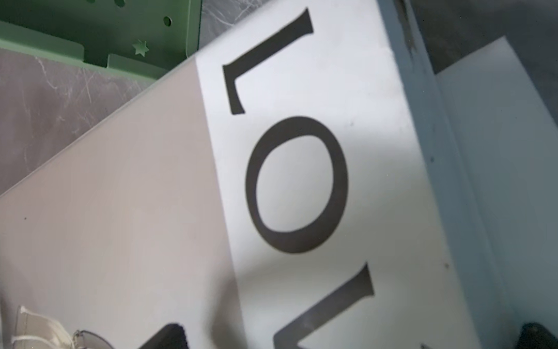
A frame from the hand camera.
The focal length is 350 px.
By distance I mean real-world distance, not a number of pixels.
The estimated distance from the spot at x=537, y=6 to the spot at x=251, y=145 is 4.8 inches.
When the spot at x=55, y=19 and the spot at x=141, y=237 are compared by camera distance, the farther is the spot at x=55, y=19.
Looking at the spot at x=316, y=215 and the spot at x=537, y=6, the one further back is the spot at x=537, y=6.
Between the spot at x=2, y=133 and the spot at x=251, y=145, the object deeper in the scene is the spot at x=2, y=133.
Measured in 3D, the distance from the spot at x=2, y=133 to the spot at x=55, y=19 is 12.9 inches.
Measured point to point, the spot at x=316, y=215 and the spot at x=281, y=290 are 0.9 inches apart.
